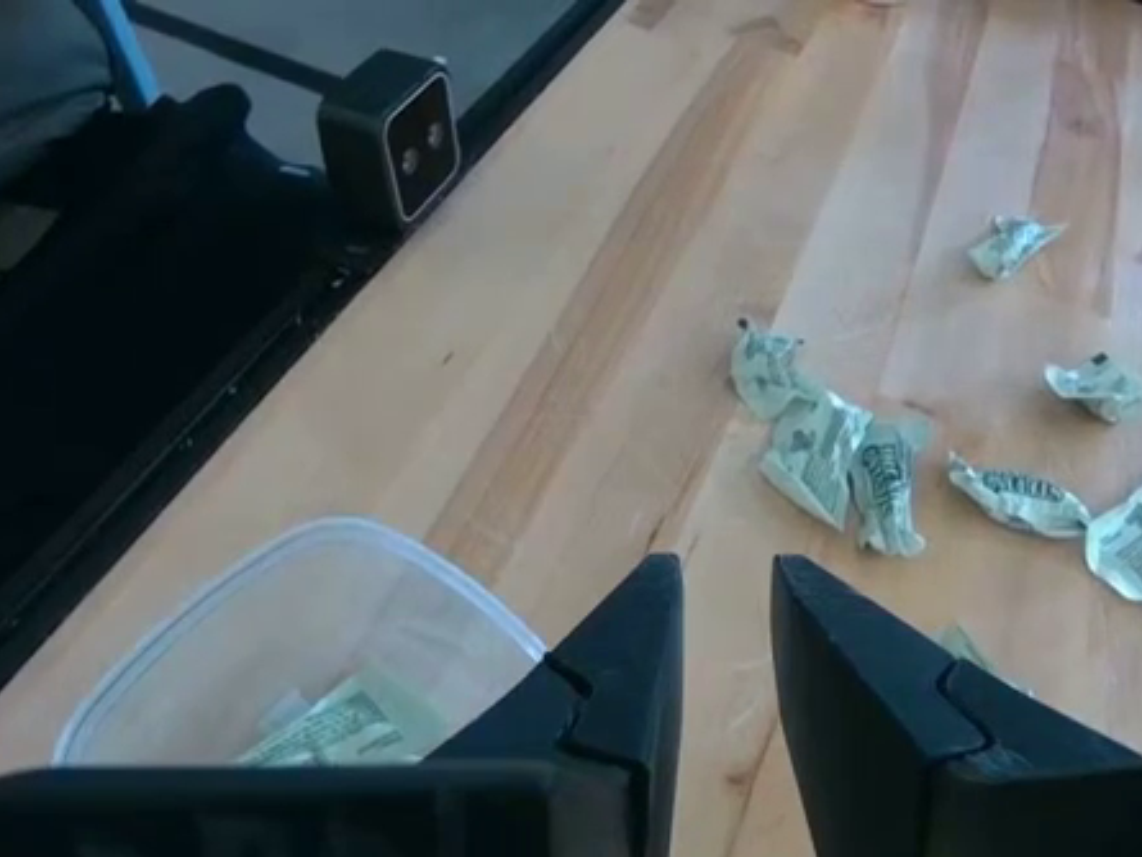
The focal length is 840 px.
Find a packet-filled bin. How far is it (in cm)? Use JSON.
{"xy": [342, 653], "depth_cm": 22.4}
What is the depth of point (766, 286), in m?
0.335
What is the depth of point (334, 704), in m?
0.217
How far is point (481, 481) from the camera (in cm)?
26.4
